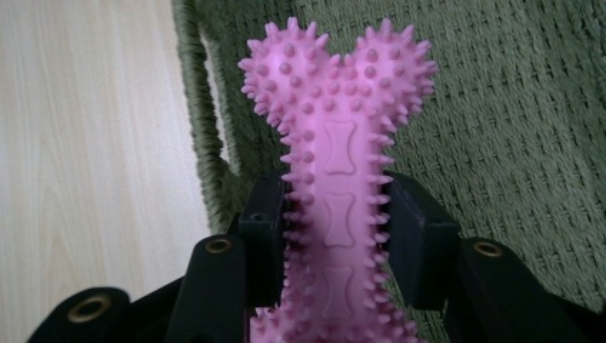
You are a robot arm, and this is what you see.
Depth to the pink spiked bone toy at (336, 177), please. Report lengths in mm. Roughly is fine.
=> 75 mm
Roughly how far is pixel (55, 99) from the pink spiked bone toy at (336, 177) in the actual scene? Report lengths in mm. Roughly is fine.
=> 296 mm
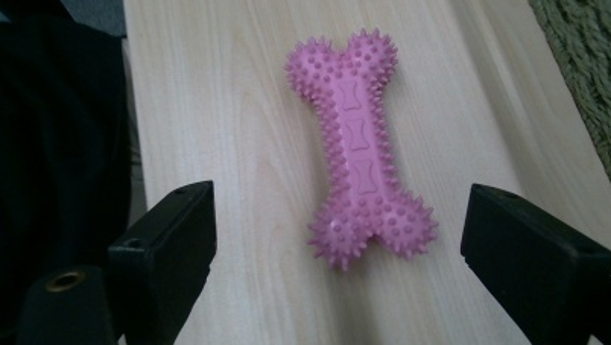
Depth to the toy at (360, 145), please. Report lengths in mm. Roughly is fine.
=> 155 mm
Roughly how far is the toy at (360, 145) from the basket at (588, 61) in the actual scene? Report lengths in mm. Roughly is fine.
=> 124 mm
